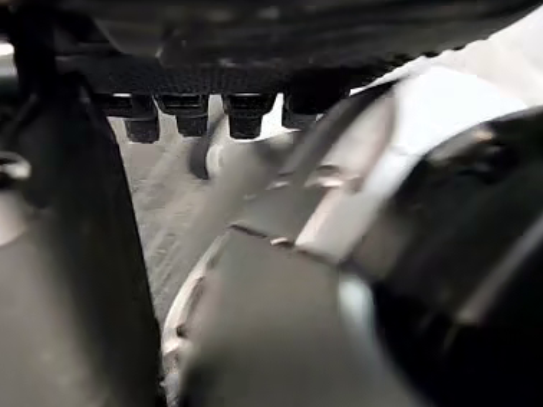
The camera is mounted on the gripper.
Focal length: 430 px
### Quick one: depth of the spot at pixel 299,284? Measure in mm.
Approximately 81 millimeters.

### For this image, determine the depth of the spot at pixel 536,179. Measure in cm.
6.7 centimeters from the camera.

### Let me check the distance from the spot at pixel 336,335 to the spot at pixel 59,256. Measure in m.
Somewhere around 0.043 meters.

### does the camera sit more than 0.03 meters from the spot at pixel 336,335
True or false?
True.

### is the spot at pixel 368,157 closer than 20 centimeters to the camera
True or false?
True.

